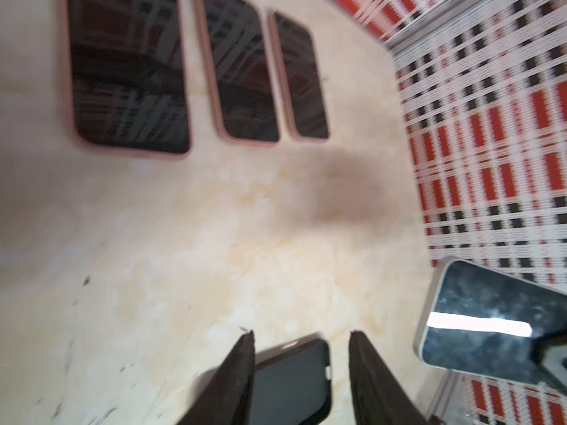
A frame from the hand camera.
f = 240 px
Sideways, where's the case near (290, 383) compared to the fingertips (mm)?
10 mm to the left
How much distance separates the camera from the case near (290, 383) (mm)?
roughly 239 mm
